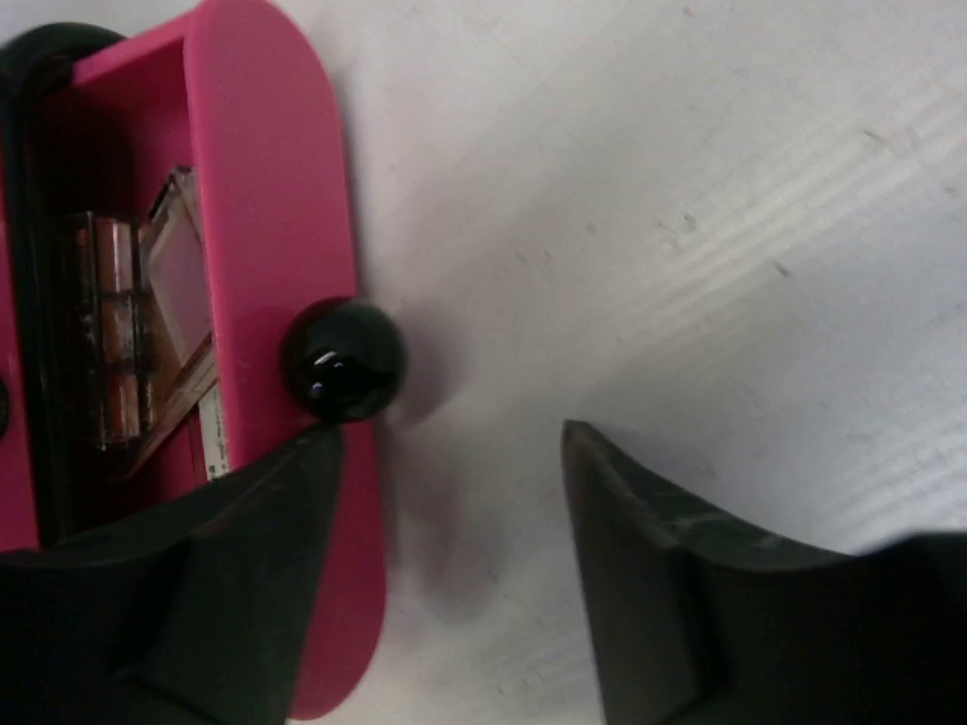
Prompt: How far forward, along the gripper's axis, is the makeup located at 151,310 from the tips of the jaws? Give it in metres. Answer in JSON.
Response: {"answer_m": 0.036}

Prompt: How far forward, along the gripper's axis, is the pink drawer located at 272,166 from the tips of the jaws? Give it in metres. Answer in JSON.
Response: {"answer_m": 0.043}

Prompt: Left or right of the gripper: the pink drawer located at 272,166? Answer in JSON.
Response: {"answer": "left"}

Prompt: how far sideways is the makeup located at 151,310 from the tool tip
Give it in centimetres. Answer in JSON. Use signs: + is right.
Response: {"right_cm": -8.5}

